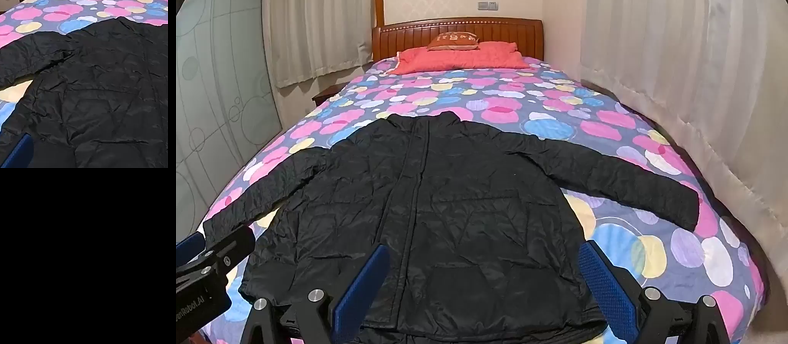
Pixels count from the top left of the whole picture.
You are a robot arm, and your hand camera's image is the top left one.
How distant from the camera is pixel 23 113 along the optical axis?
0.311m

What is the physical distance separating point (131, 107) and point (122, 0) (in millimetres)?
790

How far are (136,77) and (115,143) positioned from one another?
182 millimetres

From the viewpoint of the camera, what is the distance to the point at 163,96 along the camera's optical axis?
32.9cm

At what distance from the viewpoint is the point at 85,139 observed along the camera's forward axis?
27.6 centimetres

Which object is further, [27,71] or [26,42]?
[26,42]

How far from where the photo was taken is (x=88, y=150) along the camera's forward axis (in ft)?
0.829

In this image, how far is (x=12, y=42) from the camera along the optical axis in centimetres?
49.5

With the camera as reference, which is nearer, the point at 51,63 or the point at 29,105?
the point at 29,105

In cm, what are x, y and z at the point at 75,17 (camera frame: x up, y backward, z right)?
(25.9, -72.5, -4.0)

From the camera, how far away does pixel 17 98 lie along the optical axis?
1.252 ft

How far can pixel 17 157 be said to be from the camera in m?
0.090

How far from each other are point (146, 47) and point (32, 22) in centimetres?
43.6

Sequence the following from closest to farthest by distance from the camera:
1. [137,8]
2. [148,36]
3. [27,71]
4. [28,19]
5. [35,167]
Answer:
[35,167]
[27,71]
[148,36]
[28,19]
[137,8]

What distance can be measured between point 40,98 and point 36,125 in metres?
0.056

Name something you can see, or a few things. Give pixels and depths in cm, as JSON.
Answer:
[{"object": "crinkly black quilted jacket", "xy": [129, 104], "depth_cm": 31.8}]

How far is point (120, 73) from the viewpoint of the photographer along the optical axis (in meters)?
0.402

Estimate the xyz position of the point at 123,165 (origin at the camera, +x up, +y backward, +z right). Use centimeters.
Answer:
(-10.2, -21.8, 4.6)
